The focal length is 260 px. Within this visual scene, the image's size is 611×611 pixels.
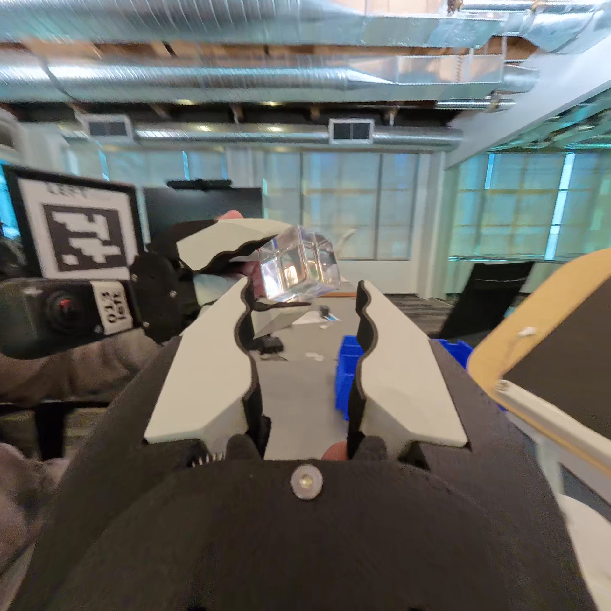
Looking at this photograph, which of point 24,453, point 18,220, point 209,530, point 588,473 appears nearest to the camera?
point 209,530

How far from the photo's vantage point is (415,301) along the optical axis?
16.008ft

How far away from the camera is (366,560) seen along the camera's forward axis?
40 millimetres

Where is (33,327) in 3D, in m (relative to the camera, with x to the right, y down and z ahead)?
(-0.144, 0.012, 0.136)

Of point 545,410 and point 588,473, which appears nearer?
point 545,410

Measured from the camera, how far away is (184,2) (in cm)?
193.9

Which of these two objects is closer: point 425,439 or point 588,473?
point 425,439

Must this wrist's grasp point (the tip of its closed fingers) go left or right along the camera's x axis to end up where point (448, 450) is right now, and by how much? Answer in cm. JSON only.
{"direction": "right", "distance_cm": 3.2}

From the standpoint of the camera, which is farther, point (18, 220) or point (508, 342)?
point (18, 220)

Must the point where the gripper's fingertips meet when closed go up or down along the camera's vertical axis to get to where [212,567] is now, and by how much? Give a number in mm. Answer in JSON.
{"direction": "down", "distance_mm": 55}

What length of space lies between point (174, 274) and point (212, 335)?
0.13 meters

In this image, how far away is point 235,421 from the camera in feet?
0.22

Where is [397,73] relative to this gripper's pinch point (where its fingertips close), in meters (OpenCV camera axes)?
(0.988, -2.460, 2.587)

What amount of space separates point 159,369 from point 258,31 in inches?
123.82

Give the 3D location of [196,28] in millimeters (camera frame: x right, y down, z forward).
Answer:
(-906, -2295, 2124)

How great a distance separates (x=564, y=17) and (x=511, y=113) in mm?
1255

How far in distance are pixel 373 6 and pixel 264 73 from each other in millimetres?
1161

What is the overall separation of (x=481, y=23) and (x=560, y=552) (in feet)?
11.25

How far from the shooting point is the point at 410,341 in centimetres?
9.0

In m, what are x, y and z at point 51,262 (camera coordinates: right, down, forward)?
(-0.569, -0.096, 0.573)

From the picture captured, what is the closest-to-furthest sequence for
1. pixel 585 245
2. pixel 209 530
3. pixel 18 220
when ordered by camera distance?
pixel 209 530 → pixel 18 220 → pixel 585 245

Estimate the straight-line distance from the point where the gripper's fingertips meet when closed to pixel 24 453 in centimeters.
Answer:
148.6

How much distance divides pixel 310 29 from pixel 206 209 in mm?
2273

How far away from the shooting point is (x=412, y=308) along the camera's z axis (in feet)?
14.19

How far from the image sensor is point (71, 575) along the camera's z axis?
39 mm

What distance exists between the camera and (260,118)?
435.2 cm

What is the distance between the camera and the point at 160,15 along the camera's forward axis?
2.01 metres
